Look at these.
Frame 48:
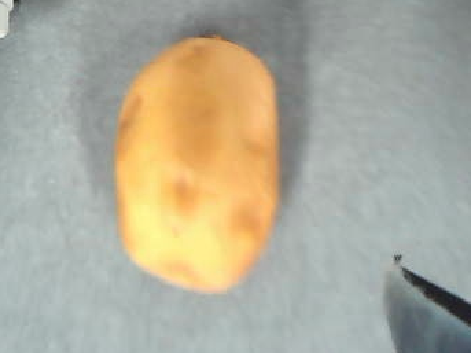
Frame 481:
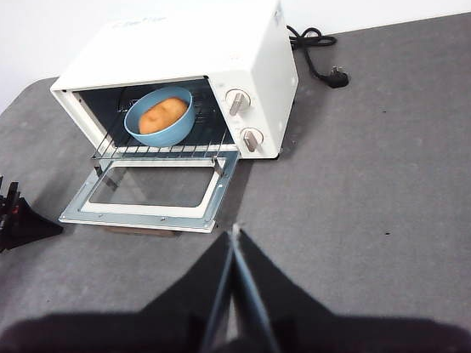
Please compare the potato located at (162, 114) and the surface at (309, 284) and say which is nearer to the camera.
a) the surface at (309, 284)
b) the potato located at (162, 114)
a)
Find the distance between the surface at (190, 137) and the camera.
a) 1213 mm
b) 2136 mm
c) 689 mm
c)
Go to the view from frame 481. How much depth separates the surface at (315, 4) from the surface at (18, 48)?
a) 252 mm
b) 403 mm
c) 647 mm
a)
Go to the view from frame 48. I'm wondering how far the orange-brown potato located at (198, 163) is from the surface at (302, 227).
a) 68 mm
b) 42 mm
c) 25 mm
a)
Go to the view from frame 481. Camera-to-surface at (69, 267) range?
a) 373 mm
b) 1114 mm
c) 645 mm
c)
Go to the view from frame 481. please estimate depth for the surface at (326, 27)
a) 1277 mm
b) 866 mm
b)
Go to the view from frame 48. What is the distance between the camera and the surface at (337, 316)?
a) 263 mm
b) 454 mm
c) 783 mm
a)
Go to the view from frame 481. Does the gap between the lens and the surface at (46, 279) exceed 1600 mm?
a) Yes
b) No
b)
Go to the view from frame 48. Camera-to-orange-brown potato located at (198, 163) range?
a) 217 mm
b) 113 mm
a)
